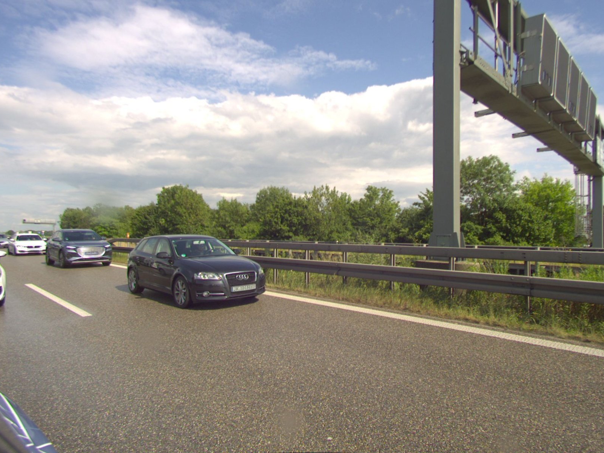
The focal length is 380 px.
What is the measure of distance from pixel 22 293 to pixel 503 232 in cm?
3240

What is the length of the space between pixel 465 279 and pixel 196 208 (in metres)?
71.2

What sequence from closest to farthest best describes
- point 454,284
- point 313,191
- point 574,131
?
1. point 454,284
2. point 574,131
3. point 313,191

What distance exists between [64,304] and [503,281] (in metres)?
8.31

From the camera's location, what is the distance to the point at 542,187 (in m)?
36.9

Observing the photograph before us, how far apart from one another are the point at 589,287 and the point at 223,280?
6079mm

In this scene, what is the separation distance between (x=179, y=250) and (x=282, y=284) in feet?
9.75

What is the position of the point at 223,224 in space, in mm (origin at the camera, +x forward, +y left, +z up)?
(60195, 12501, 329)

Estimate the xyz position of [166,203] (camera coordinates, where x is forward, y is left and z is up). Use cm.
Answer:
(7914, 2818, 463)

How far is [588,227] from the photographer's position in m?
22.3

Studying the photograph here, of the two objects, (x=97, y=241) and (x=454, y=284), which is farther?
(x=97, y=241)

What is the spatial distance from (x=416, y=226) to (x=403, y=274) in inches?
1192

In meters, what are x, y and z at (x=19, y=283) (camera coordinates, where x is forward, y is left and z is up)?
(11.38, 8.35, -1.64)

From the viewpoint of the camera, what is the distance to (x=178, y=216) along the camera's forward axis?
73662 millimetres

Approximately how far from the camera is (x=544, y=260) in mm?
5867

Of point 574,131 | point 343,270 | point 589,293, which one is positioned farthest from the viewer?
point 574,131

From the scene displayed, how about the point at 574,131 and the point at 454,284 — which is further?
the point at 574,131

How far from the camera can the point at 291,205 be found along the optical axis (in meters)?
48.1

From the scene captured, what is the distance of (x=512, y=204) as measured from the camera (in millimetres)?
31631

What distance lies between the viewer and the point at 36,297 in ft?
28.5

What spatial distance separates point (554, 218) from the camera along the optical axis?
3625cm

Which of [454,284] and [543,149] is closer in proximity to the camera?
[454,284]

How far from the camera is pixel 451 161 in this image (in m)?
8.01
